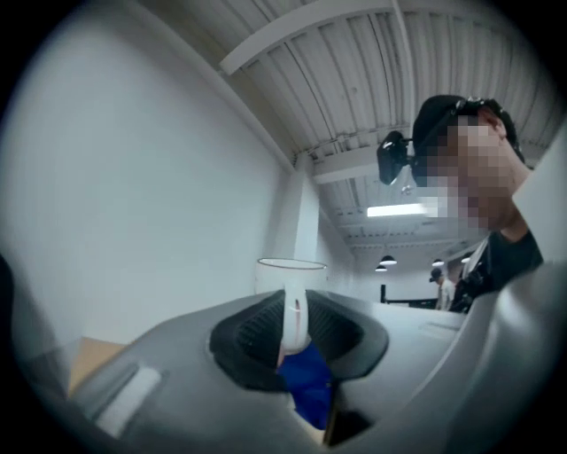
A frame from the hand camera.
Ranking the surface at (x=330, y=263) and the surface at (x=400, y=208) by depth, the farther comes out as the surface at (x=330, y=263).
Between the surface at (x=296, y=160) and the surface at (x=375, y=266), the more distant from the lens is the surface at (x=375, y=266).
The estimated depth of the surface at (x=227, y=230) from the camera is 3 feet.
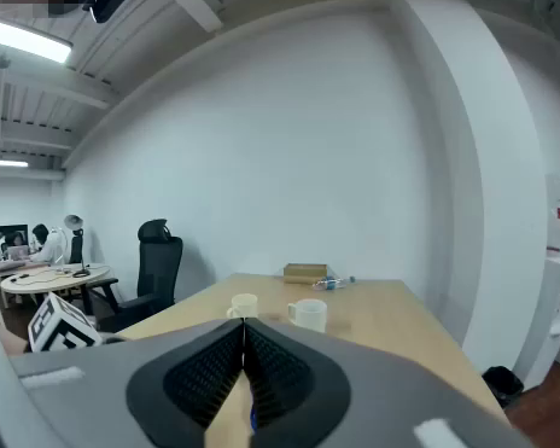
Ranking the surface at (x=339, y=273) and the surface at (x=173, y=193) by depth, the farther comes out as the surface at (x=173, y=193).
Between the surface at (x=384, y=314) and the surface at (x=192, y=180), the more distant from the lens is the surface at (x=192, y=180).
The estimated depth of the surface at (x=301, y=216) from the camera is 3 feet.
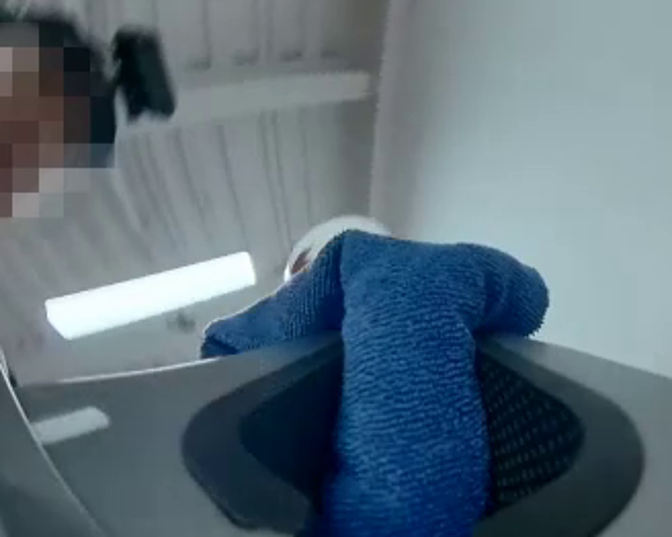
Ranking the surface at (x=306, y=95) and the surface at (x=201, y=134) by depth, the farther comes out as the surface at (x=201, y=134).
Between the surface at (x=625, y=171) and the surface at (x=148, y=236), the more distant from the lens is the surface at (x=148, y=236).
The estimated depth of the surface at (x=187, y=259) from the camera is 7 feet.
